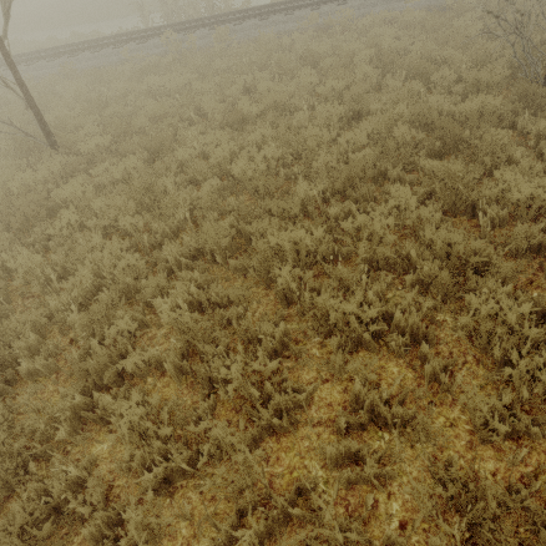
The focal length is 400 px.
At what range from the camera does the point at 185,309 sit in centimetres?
459

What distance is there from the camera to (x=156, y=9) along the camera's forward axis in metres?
28.2

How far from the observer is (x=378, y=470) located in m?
3.11

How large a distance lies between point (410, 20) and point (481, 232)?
9949 millimetres

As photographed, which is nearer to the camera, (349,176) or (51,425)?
(51,425)

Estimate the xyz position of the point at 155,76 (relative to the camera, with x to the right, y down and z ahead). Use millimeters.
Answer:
(-3592, -6027, 11805)

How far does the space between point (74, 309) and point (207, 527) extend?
2918 mm

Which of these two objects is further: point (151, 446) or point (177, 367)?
point (177, 367)

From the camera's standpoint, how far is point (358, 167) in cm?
541

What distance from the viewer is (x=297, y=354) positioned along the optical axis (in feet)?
13.5

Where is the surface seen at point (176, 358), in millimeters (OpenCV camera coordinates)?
(-947, 826, 4059)

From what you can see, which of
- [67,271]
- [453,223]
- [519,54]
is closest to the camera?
[453,223]

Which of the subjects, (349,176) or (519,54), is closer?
(349,176)

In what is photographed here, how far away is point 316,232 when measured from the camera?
4604 mm

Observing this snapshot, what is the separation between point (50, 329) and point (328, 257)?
3.61 metres

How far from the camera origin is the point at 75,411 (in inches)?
159

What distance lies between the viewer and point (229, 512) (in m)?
3.27

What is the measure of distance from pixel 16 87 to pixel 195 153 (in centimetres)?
1215

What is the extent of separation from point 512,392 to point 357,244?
7.13ft

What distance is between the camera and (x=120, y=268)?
5050mm

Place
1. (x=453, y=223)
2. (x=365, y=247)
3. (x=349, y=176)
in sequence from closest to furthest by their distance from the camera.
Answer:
(x=365, y=247), (x=453, y=223), (x=349, y=176)

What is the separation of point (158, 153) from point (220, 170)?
1.65m

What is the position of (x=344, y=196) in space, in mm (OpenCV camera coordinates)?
(1030, -1108, 5593)
